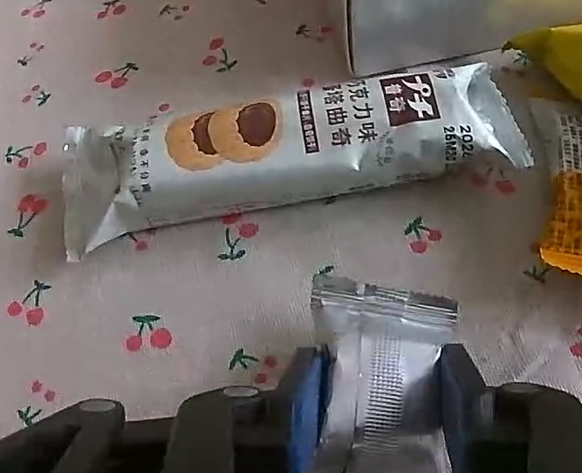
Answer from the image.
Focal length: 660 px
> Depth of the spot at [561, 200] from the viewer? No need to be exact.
Estimated at 7 inches.
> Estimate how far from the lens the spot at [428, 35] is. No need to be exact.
Maybe 8 inches.
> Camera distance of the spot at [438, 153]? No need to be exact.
The spot at [438, 153] sits about 7 inches away.
